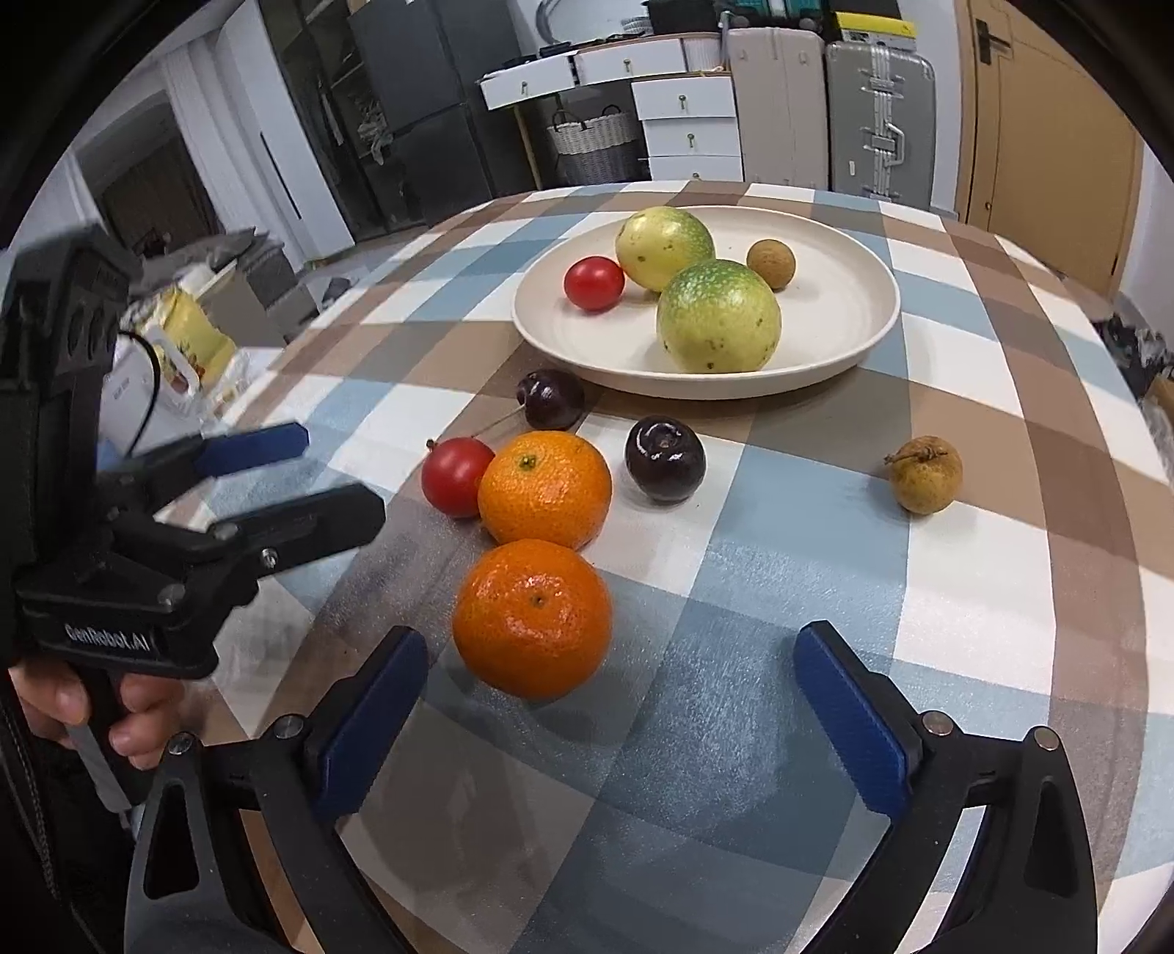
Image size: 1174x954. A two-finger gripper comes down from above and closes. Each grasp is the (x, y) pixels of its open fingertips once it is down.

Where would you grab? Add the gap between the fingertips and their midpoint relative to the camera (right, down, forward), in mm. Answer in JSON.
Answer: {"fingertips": [[858, 452], [971, 527]], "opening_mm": 50, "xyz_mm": [105, -7, 128]}

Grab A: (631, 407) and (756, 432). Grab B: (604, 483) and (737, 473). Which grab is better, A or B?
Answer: B

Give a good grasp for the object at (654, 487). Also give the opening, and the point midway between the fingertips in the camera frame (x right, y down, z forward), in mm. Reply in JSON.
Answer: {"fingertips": [[602, 487], [737, 468]], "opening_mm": 47, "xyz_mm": [20, -10, 151]}

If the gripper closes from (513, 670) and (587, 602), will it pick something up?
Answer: No

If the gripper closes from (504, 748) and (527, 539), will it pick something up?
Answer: Yes

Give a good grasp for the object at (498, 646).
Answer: [[469, 709], [630, 561]]

